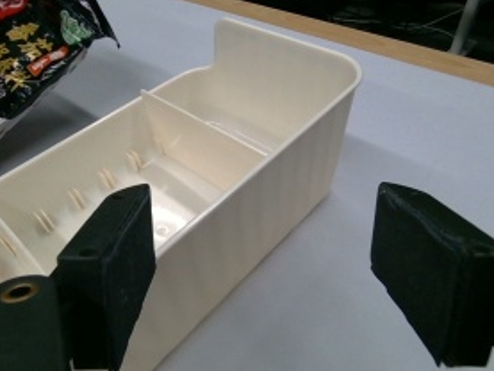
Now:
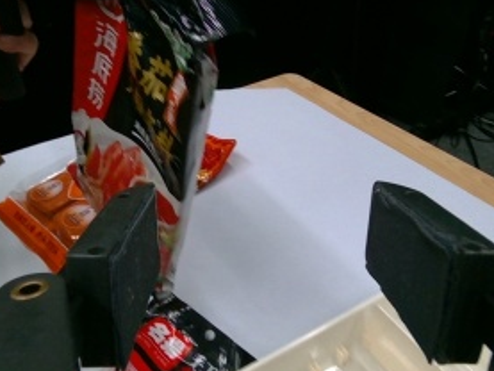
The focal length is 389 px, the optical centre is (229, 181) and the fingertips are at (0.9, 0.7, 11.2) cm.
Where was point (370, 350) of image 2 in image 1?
[165, 152]
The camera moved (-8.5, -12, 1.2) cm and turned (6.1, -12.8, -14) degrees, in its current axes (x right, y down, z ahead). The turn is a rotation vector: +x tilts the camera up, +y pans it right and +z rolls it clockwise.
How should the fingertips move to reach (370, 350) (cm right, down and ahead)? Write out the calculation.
Match in image 1: (165, 152)
Lens distortion: small
Corrected for the turn = (165, 152) rotated by (-6.1, 12.8, 14) degrees = (256, 189)
Disparity in y = 189 - 350 = -161 px
Pixels from centre = 189 - 181 = 8 px
Depth = (focal length × move down - pixels from centre × move ahead) / disparity = (389 × (-12) - 8 × 1.2) / (-161) = (-4668 - 9.6) / (-161) = -4677.6 / (-161) = 29.1 cm
Right of the camera = (x - centre x) × depth / focal length = (370 - 229) × 29.1 / 389 = 10.5 cm
Down from the camera = (y - centre y) × depth / focal length = (350 - 181) × 29.1 / 389 = 12.6 cm
From the fingertips = (right, down, depth) - fingertips = (10.5, 12.6, 29.1) - (0.9, 0.7, 11.2) = (9.6, 11.9, 17.9) cm
Between the fingers? no
